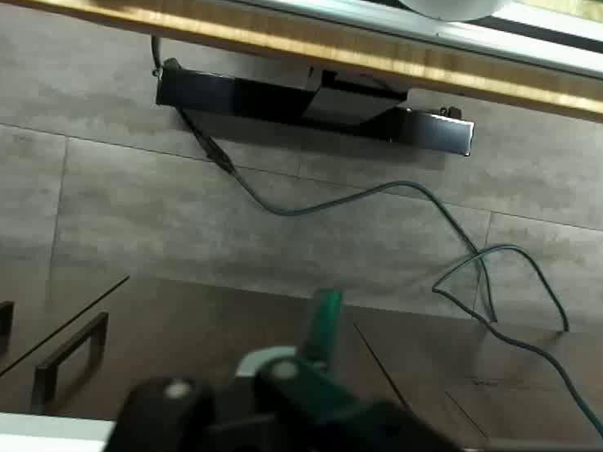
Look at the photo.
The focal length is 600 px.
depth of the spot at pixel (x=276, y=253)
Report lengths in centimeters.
Approximately 133.1 cm.
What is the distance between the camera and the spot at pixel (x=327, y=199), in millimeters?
Roughly 1321 mm.
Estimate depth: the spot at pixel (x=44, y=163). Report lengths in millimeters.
Looks like 1315 mm.
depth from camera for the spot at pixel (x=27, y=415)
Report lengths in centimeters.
Roughly 51.3 cm from the viewpoint.
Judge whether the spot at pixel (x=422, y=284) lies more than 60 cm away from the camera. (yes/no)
yes
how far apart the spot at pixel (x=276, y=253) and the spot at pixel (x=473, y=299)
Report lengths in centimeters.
Estimated: 45.6 cm.
